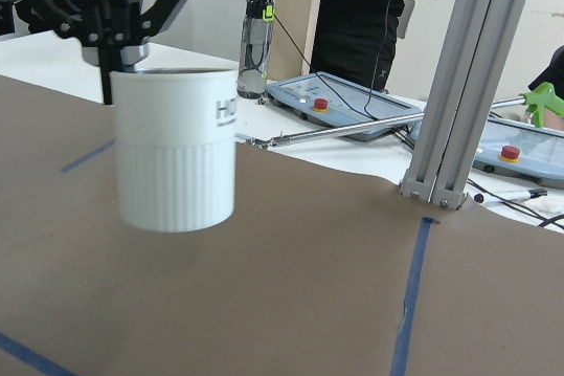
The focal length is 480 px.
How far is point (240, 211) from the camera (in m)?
0.528
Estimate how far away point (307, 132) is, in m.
0.921
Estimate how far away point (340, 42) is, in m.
1.482
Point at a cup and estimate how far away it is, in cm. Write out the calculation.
Position in the image: (174, 114)
Edge pixels: (115, 150), (234, 150)
Size in pixels = 234 - 115 = 119 px
Actual size ≈ 6.1 cm
Depth = focal length × actual size / size in pixels = 480 × 6.1 / 119 = 24.6 cm
